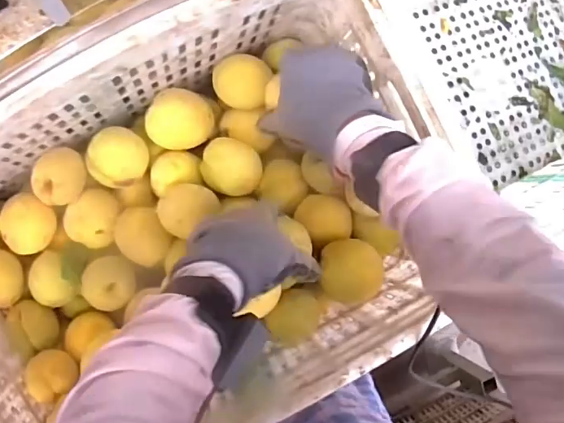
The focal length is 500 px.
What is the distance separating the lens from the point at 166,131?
1.826 feet

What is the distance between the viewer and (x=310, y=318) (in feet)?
1.752

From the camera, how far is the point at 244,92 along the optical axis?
553 mm

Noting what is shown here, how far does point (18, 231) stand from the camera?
1.713ft

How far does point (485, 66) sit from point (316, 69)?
0.415 meters

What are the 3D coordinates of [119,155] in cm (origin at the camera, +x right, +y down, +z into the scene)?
(-18.2, -6.7, 54.5)

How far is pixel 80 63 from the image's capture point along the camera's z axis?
39.0cm

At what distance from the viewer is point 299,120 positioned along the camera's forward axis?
18.15 inches

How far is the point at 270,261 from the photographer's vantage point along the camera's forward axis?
0.430 meters

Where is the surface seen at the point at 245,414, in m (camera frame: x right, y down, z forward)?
(-0.032, 0.184, 0.426)

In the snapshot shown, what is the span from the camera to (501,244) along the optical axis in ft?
0.991

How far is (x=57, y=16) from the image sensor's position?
30.8cm

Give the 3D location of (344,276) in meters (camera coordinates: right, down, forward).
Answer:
(0.067, 0.069, 0.529)
